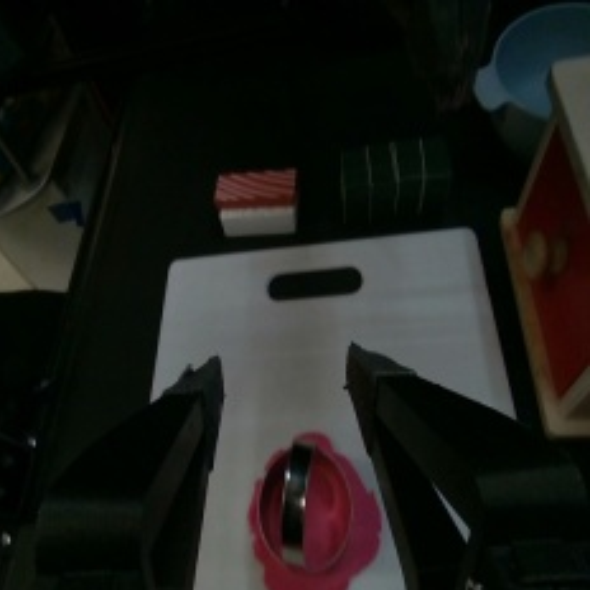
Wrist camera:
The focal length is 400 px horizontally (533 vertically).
Is the pink dough farther from the camera than the toy sushi roll, or is it the other way around?
toy sushi roll
Now find how far the pink dough at column 321, row 581 is from the toy sushi roll at column 397, row 174. Use metres.
0.244
